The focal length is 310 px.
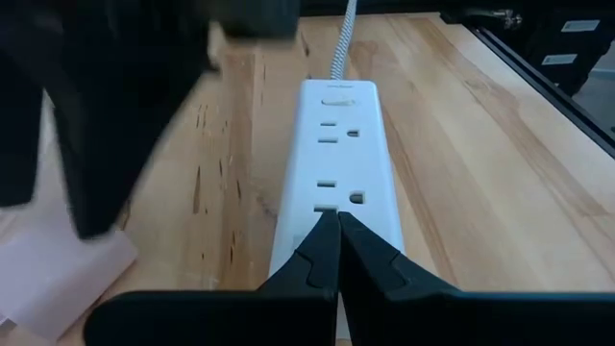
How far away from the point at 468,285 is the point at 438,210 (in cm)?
4.4

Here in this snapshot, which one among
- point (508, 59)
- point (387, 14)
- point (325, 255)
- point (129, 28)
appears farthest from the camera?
point (387, 14)

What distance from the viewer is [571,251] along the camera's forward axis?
155 mm

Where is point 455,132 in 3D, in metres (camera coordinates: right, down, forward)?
(0.104, -0.031, 0.222)

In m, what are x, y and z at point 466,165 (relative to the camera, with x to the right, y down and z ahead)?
(0.100, -0.006, 0.199)

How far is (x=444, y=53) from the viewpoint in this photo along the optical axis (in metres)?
0.309

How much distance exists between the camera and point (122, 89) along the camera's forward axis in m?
0.112

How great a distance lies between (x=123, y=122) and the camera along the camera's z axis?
0.385 feet

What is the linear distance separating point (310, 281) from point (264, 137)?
0.171 m

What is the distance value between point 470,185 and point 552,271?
59 millimetres

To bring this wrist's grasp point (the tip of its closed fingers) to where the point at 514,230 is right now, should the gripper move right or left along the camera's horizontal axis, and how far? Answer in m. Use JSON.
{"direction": "right", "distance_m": 0.099}

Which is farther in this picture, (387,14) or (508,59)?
(387,14)

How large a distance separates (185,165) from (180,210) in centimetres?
3.8

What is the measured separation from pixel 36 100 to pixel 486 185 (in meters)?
0.241

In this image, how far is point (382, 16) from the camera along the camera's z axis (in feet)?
1.246

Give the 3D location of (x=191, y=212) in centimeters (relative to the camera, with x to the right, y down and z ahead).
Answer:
(-6.7, 2.1, 17.6)

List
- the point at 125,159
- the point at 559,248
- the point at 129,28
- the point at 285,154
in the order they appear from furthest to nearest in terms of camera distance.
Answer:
the point at 285,154 → the point at 559,248 → the point at 125,159 → the point at 129,28

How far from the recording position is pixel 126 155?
124 millimetres

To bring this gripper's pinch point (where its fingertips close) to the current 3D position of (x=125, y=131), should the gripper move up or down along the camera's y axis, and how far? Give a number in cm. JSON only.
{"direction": "up", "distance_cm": 3.6}

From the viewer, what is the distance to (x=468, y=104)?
246mm

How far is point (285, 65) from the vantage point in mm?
297

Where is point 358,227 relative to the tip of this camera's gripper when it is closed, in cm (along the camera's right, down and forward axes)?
(0.4, -0.4, -1.7)

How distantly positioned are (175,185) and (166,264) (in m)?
0.054

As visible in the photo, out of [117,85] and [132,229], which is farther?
[132,229]

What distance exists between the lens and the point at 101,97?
0.354 feet

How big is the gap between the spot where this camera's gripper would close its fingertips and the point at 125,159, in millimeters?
89

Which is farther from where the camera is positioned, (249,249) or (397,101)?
(397,101)
